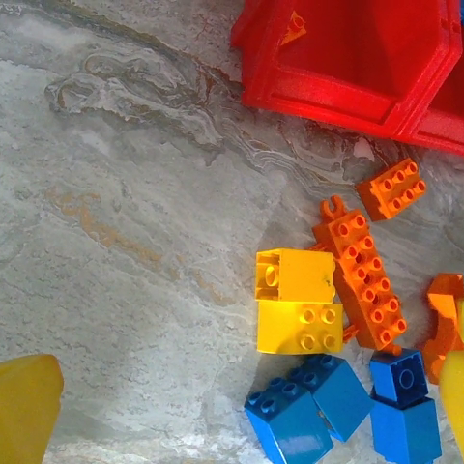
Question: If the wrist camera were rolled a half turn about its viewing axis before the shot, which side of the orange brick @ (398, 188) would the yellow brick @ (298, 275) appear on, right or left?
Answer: right

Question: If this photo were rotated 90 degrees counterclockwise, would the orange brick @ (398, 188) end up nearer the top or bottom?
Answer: top

